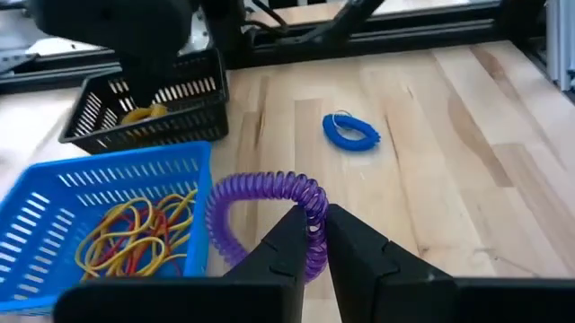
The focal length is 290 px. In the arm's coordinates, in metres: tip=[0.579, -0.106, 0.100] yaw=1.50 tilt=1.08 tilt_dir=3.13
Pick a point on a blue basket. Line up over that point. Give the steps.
Blue basket: at (66, 191)
Going straight down, the gripper lands at: (317, 214)
Gap right in the image ≈ -0.211 m
Gap up in the image ≈ 0.089 m
Image right, in the arm's axes = (cos(yaw), sin(yaw)) = (cos(1.50), sin(1.50)) = (0.071, 0.997)
Image up, in the arm's axes = (-sin(yaw), cos(yaw)) = (-0.997, 0.071)
Move = gap right × image right + gap up × image up = -0.211 × (0.071, 0.997) + 0.089 × (-0.997, 0.071) = (-0.104, -0.204) m
Goal = tip + move = (0.579, -0.106) + (-0.104, -0.204) = (0.475, -0.310) m
Length of the move = √((-0.104)² + (-0.204)²) = 0.229 m
Lined up already (within 0.02 m)? 0.229 ≥ 0.02, so no
